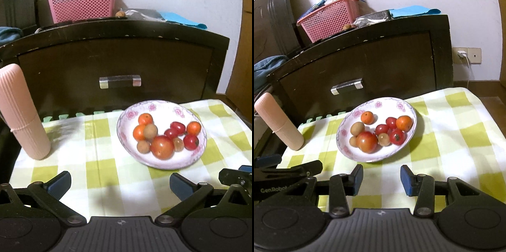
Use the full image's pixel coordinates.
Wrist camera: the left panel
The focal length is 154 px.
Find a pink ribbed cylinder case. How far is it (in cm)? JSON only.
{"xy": [19, 110], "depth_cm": 19.8}
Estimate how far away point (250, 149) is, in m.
0.280
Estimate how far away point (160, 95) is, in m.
0.373
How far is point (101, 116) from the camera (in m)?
0.373
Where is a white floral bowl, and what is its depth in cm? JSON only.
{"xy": [165, 107], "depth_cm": 35.6}
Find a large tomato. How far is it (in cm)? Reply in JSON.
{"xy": [162, 147], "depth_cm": 26.1}
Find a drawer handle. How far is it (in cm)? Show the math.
Location: (119, 81)
Edges: (99, 83), (141, 80)
Apparent size = sqrt((141 - 99)^2 + (83 - 80)^2) = 42 px
Physical size ≈ 9.1 cm
Depth = focal length * physical size / apparent size = 154 * 9.1 / 42 = 33.4 cm
